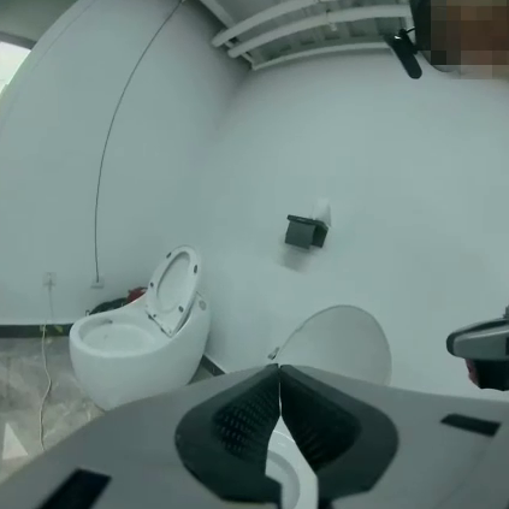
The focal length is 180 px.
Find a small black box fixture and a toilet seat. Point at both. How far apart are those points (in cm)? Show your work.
Small black box fixture: at (306, 232), depth ≈ 79.3 cm
Toilet seat: at (172, 288), depth ≈ 85.8 cm
Difference across the image ≈ 71.6 cm
Depth difference = 85.8 - 79.3 = 6.5 cm
Straight-line distance = √(difference across the image² + depth difference²) = √(71.6² + 6.5²) = 71.9 cm
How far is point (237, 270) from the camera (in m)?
1.105
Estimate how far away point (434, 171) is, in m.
0.615
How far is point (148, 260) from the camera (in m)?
1.256
